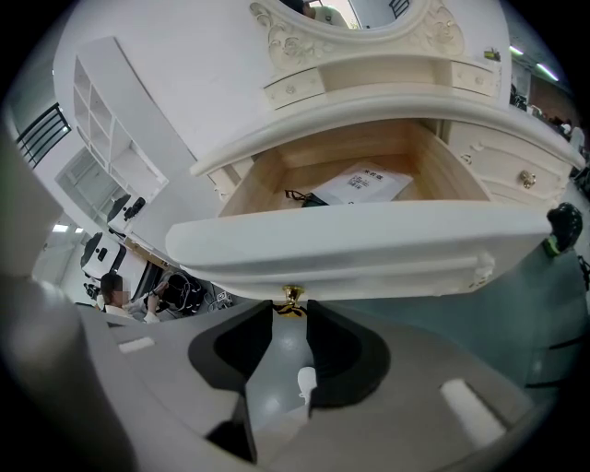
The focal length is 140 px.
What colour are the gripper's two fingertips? Black
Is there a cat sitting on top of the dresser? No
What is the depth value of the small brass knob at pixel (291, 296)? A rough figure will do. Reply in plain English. The photo places the small brass knob at pixel (291, 296) at a depth of 11 centimetres.
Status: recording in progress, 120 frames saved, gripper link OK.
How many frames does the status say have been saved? 120 frames
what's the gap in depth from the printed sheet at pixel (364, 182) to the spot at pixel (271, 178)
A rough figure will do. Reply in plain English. The depth of the spot at pixel (271, 178) minus the depth of the printed sheet at pixel (364, 182) comes out to 9 centimetres.
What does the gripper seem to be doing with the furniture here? Opening or closing a drawer
